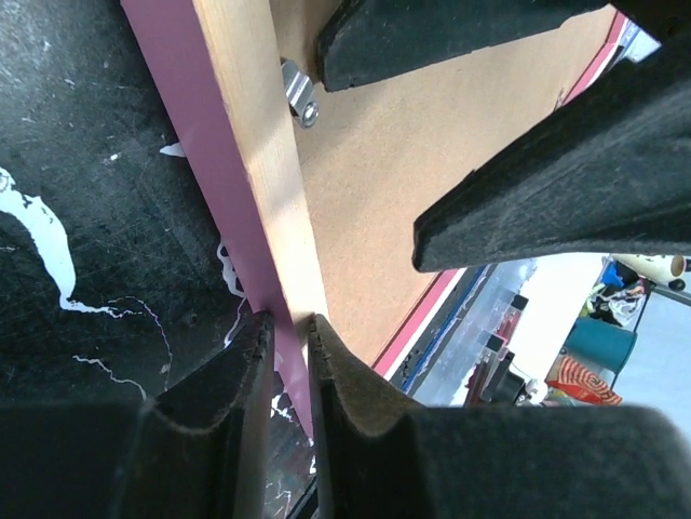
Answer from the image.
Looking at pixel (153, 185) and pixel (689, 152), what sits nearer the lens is pixel (689, 152).
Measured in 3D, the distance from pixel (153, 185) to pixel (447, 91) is 13.4 cm.
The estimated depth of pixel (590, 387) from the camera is 241.1 cm.
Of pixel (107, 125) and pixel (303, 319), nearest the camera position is pixel (107, 125).
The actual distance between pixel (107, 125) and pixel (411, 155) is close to 12.7 cm.
